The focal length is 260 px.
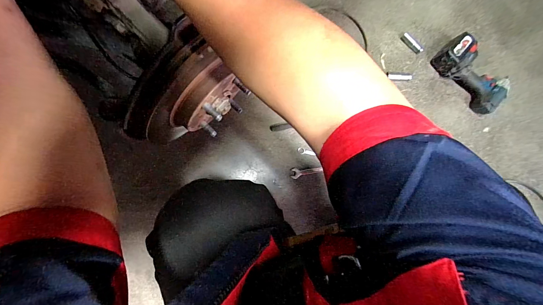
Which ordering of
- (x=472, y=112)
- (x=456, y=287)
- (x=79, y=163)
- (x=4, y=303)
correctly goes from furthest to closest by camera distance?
(x=472, y=112)
(x=79, y=163)
(x=4, y=303)
(x=456, y=287)

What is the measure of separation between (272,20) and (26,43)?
0.212m

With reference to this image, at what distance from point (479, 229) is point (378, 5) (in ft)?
3.101

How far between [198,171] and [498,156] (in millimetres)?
941

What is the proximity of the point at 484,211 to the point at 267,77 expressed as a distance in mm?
177

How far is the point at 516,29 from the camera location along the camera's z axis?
2.890ft

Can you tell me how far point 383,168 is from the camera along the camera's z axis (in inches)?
7.13

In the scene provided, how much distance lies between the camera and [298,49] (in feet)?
0.671

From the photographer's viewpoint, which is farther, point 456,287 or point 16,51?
point 16,51

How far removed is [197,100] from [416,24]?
32.83 inches

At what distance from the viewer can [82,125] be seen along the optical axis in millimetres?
254

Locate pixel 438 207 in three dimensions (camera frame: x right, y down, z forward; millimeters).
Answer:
(100, 33, 158)

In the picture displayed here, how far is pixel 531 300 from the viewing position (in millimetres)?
121

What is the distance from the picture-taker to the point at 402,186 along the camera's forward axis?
0.170 metres

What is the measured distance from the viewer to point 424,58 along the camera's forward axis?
0.854 meters

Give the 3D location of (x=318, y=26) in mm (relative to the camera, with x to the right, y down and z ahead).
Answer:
(37, -98, 206)

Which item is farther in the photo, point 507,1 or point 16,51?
point 507,1

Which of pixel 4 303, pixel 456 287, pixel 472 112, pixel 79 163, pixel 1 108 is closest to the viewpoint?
pixel 456 287

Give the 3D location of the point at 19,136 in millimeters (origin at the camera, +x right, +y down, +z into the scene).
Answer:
(-205, -13, 216)

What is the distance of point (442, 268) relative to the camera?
130 millimetres

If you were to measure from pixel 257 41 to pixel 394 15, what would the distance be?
87.2 centimetres

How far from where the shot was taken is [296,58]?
0.207 meters

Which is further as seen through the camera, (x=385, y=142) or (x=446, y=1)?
(x=446, y=1)
